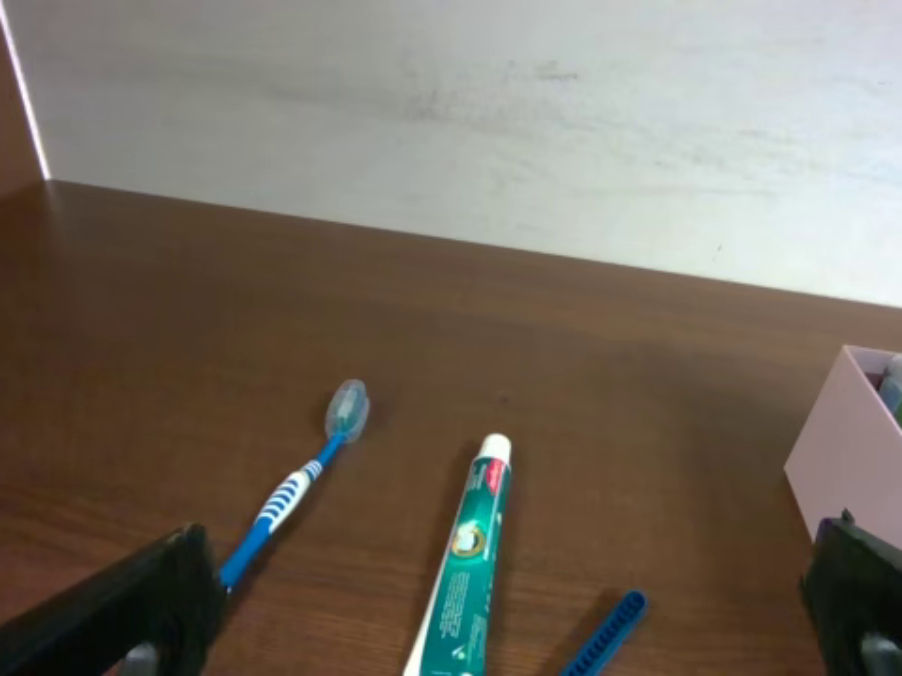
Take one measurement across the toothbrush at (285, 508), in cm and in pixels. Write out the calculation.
Actual span: about 12.8 cm
Endpoints: (232, 590), (363, 389)
Span in the image = sqrt((363 - 232)^2 + (590 - 389)^2) = 240 px
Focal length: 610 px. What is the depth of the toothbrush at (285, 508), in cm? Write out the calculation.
Depth = focal length * actual span / span in the image = 610 * 12.8 / 240 = 32.5 cm
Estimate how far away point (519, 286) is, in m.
0.56
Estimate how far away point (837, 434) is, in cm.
32.2
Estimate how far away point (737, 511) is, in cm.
34.4
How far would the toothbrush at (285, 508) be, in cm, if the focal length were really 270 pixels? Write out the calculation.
Depth = focal length * actual span / span in the image = 270 * 12.8 / 240 = 14.4 cm
